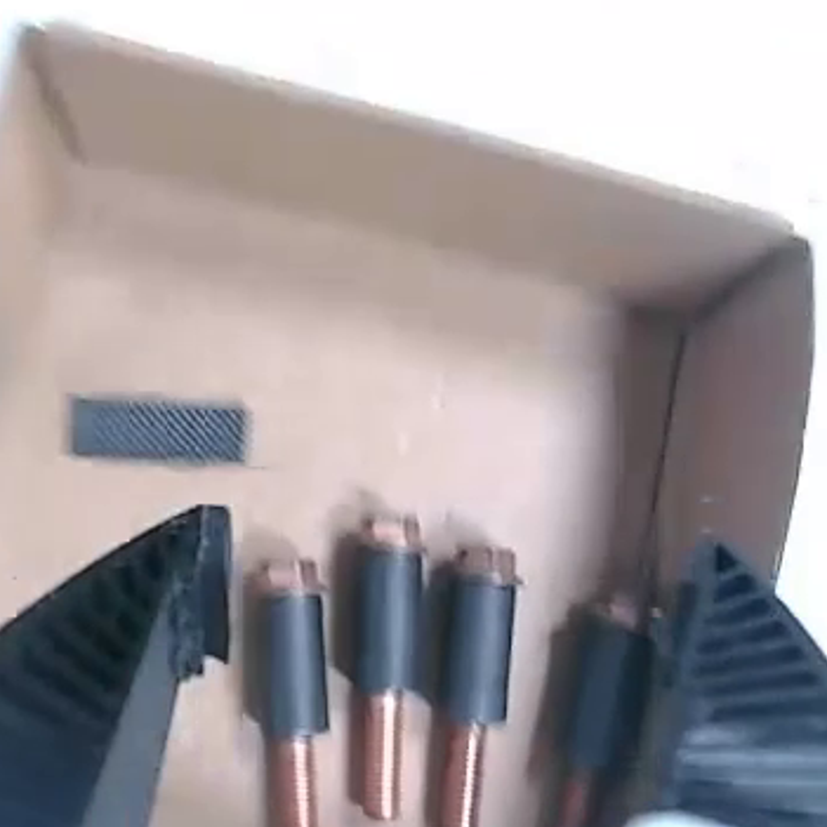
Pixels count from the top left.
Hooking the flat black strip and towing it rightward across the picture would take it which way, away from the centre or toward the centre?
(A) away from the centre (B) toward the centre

(B) toward the centre

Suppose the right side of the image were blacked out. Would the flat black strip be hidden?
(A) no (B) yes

(A) no

